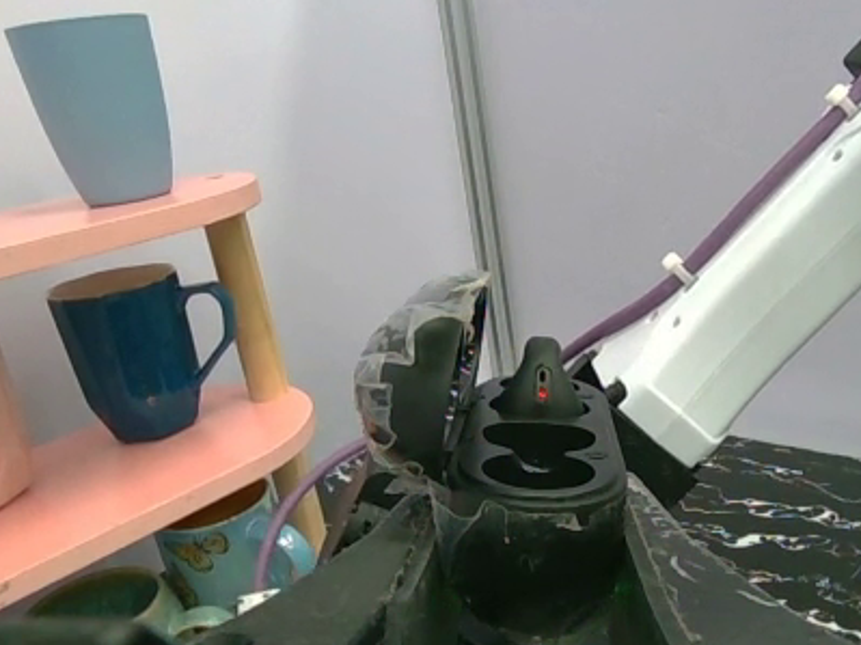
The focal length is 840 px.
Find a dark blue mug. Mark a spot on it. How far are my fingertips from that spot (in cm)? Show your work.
Where the fingertips would meet: pixel (531, 492), depth ≈ 14.9 cm
Dark blue mug: pixel (119, 320), depth ≈ 54.5 cm
Forward = object depth - fingertip depth = 54.5 - 14.9 = 39.6 cm
Right of the fingertips ≈ -27.4 cm
Down from the fingertips ≈ -6.0 cm
Distance = sqrt(forward^2 + right^2 + down^2) = sqrt(39.6^2 + (-27.4)^2 + (-6.0)^2) = 48.5 cm
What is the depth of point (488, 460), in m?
0.120
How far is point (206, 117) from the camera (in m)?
0.764
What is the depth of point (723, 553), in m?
0.721
